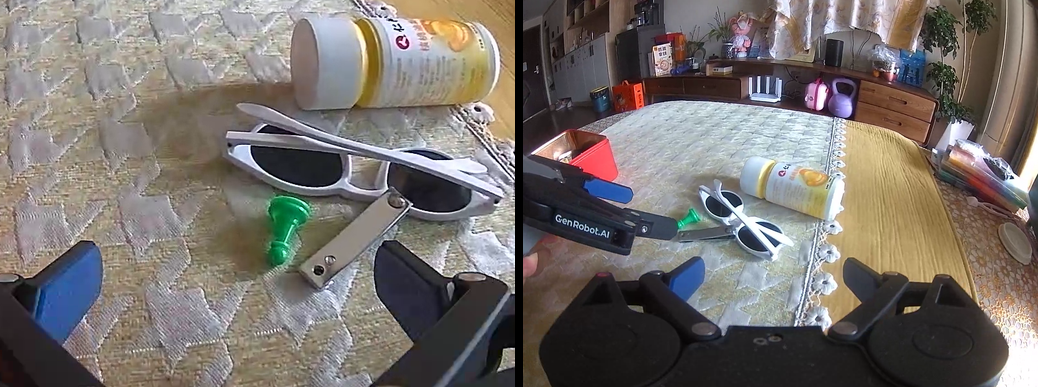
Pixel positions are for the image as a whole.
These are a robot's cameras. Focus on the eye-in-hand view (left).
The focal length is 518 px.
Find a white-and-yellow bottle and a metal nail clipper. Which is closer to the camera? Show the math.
White-and-yellow bottle: pixel (393, 62), depth ≈ 23.2 cm
Metal nail clipper: pixel (353, 240), depth ≈ 19.4 cm
Depths: 19.4 < 23.2
Closer to the camera: metal nail clipper
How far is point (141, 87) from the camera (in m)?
0.258
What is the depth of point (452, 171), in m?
0.209
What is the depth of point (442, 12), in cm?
35.4
